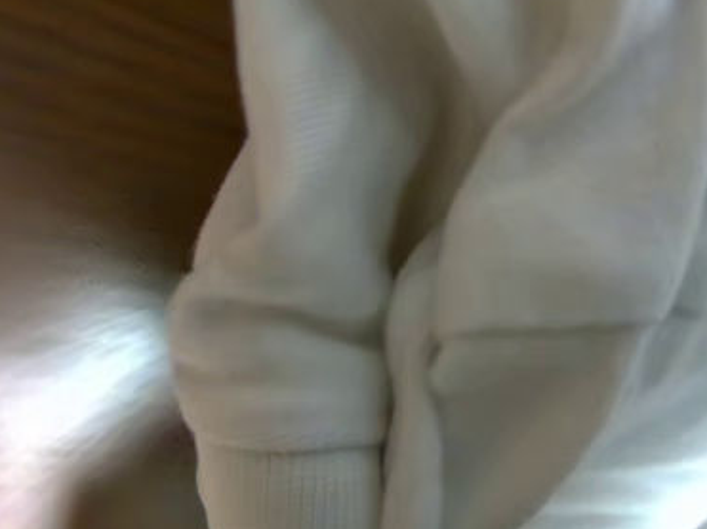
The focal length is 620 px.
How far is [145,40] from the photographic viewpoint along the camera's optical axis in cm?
8.2

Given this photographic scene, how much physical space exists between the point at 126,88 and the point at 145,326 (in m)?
0.04

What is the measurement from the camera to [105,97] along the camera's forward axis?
84 millimetres

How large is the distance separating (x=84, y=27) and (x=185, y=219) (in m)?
0.03

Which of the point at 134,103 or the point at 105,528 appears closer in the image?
the point at 134,103

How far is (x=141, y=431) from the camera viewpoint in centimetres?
11.0

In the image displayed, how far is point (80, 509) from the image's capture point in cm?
11.4

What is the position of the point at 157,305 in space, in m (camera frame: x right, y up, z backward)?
(-0.030, -0.006, -0.099)

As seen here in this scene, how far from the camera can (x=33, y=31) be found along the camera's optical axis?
78 mm

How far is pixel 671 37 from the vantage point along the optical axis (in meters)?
0.09

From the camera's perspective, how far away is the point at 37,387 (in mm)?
101

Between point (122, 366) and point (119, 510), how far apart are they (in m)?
0.03

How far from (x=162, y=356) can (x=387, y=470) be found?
4.3 centimetres

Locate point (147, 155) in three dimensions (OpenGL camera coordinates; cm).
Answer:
(-2.8, 1.5, -8.8)

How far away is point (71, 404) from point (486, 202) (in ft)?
0.24

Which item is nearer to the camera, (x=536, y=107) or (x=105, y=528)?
(x=536, y=107)

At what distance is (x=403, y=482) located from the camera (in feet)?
0.26

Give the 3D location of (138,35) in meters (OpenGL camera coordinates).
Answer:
(-0.027, 0.029, -0.081)

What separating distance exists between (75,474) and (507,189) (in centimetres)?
8.8

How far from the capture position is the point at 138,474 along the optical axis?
0.11 m
